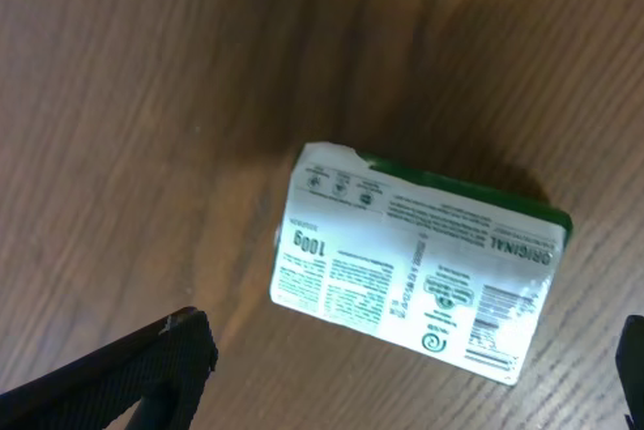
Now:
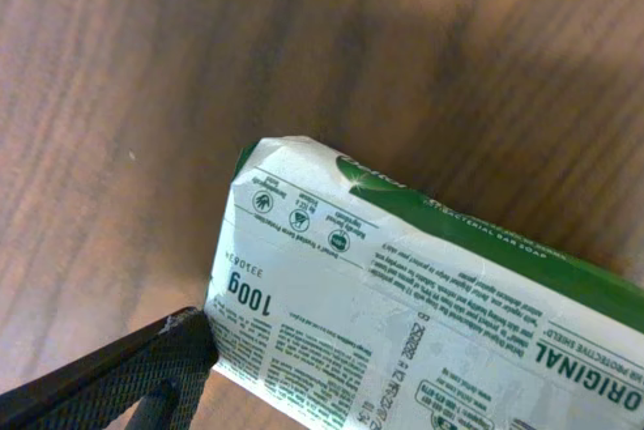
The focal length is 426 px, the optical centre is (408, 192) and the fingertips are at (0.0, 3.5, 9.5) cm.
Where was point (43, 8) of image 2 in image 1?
[133, 31]
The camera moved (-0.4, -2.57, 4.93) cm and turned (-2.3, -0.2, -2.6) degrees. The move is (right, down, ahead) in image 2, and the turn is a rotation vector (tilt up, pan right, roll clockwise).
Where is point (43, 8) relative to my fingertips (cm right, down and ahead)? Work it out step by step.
Same point in image 1: (133, 31)
Lens distortion: small
Without the rotation = (133, 31) rotated by (2.3, 0.2, 2.6) degrees = (139, -1)
Shift in x = 139 - 43 = 96 px
Pixels from centre = 139 - 408 = -269 px
Depth = (focal length * move right - pixels from centre * move ahead) / shift = (426 * (-0.4) - (-269) * 4.93) / 96 = (-170.4 - (-1326.17)) / 96 = 1155.77 / 96 = 12.0 cm
Right of the camera ≈ -10.4 cm
Down from the camera ≈ -5.3 cm
From the fingertips = (right, down, depth) - fingertips = (-10.4, -5.3, 12.0) - (0.0, 3.5, 9.5) = (-10.4, -8.8, 2.5) cm
Is that point where the fingertips would close? no
